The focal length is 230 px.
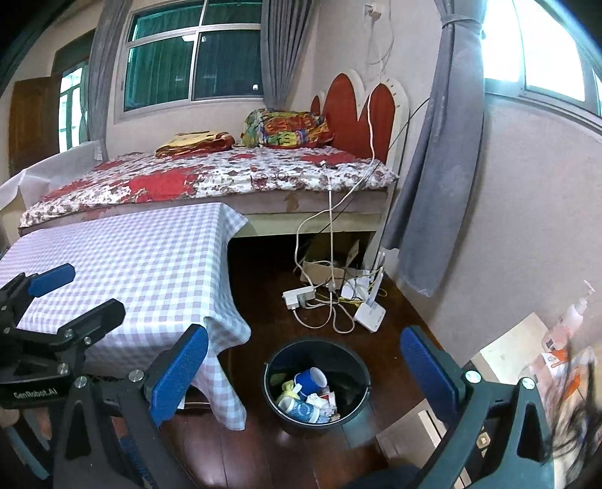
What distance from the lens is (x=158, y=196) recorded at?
698 mm

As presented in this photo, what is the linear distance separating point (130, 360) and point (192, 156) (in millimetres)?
1144

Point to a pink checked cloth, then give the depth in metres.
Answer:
(131, 256), 0.457 metres

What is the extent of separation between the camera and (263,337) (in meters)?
0.83

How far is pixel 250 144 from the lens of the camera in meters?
1.41

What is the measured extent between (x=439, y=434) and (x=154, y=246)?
77.4 cm

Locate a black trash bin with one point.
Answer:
[301,427]

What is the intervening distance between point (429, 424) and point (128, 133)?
293.4cm

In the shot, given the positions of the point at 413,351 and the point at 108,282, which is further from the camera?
the point at 108,282

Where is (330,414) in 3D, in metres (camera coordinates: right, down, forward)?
(0.069, 0.393, 0.490)

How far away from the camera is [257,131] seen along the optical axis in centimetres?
145.9

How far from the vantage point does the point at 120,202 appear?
2.140 feet

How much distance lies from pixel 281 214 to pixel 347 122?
0.81m

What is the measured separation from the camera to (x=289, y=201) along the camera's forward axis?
862 mm

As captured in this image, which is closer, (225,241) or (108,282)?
(108,282)

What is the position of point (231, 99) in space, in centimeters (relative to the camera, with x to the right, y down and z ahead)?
(-72.0, -160.8, 183.7)

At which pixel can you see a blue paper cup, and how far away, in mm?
(310, 380), 566 mm

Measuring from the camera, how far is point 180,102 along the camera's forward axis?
5.528ft

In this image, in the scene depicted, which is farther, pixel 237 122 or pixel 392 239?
pixel 237 122

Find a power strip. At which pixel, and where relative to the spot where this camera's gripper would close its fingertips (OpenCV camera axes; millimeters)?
(298, 297), offset (-21, 124, 835)

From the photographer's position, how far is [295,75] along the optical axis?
180.1cm

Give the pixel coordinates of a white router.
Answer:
(370, 314)
